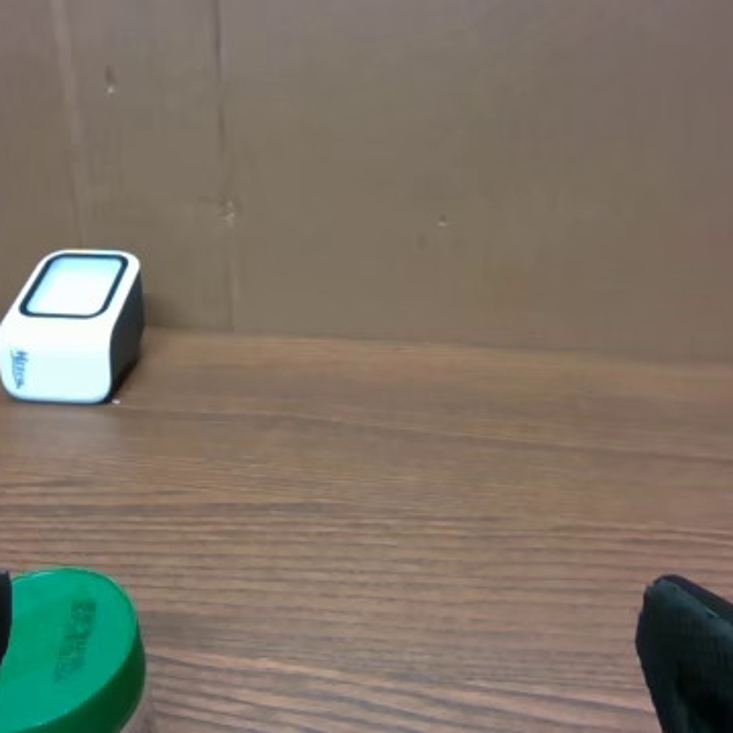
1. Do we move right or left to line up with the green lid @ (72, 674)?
Left
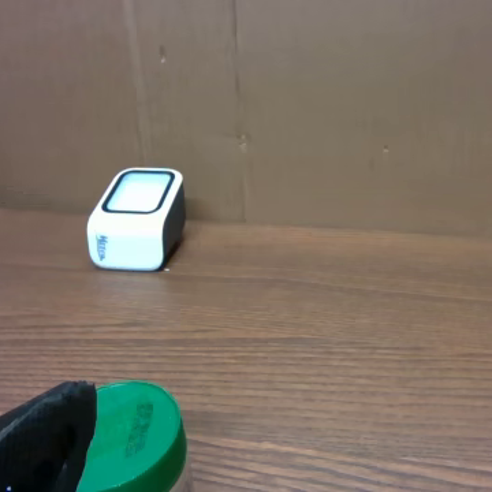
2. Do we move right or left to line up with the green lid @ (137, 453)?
Left
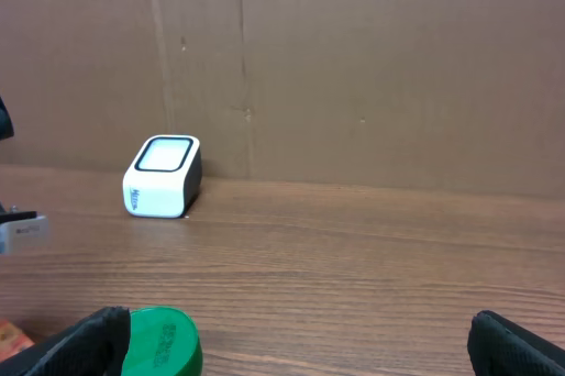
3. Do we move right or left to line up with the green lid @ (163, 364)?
Left
